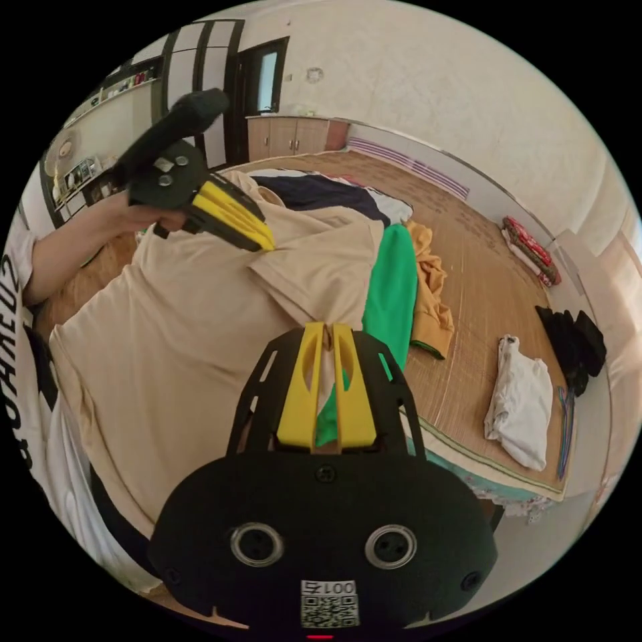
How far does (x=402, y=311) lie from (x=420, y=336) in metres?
0.056

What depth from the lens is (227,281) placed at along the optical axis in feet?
0.760

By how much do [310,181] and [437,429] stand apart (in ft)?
2.324

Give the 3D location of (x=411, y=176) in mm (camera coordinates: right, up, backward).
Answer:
(737, 1260, -1157)

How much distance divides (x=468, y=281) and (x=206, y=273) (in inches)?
26.42

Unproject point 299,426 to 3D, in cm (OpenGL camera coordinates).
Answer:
(-0.9, -3.6, -6.3)

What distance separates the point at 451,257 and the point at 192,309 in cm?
71.2

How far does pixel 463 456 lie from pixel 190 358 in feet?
1.470

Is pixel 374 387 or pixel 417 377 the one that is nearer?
pixel 374 387

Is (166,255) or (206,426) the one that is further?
(166,255)

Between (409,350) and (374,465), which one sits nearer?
(374,465)

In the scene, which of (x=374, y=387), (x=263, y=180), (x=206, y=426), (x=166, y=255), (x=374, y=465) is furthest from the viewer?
(x=263, y=180)

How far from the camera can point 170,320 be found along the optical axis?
0.634 ft

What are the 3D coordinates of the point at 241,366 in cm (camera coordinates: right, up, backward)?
(-8.9, -4.1, -19.0)

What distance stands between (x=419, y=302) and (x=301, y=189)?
0.443m

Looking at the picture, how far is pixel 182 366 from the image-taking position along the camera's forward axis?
0.177 metres

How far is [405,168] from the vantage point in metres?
1.233

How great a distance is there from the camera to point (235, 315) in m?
0.212

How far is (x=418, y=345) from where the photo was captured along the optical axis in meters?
0.307

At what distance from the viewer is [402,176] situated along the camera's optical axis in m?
1.084

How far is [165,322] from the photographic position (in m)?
0.191

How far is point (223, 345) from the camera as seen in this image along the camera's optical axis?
195 mm

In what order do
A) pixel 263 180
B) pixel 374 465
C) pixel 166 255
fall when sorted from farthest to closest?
pixel 263 180 → pixel 166 255 → pixel 374 465
